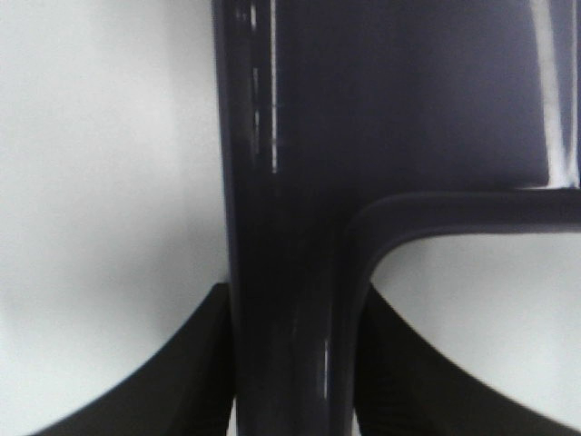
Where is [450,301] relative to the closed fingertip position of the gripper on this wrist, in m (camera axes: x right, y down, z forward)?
(0.044, -0.004, 0.001)

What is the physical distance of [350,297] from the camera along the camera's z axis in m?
0.111

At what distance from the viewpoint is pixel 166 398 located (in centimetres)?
6.9

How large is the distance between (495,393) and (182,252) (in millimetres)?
77

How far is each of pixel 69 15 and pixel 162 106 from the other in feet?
0.089

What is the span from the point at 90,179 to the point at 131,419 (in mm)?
65

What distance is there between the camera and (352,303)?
0.114 m

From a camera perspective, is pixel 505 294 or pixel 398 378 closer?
pixel 398 378

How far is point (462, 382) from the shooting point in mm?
76

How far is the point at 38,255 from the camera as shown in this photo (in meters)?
0.115

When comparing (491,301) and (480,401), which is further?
(491,301)

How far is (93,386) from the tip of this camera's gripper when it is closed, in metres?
0.059

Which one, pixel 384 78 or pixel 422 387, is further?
pixel 384 78

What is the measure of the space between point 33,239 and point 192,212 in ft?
0.133

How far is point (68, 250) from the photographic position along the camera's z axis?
0.379 ft

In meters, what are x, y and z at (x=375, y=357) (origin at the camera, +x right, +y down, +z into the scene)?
(0.018, 0.034, 0.095)

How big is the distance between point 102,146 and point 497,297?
0.360 feet

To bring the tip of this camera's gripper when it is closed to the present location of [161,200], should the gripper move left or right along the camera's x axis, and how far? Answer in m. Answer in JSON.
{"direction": "left", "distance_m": 0.032}

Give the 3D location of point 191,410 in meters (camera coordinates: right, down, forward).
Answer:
(-0.014, 0.031, 0.066)

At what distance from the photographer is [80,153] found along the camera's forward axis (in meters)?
0.109

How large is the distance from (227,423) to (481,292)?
0.074 meters

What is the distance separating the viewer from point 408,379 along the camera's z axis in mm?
77

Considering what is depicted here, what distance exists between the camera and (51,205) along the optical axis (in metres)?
0.112

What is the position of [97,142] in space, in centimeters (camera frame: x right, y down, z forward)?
(-4.6, -1.3, 10.8)
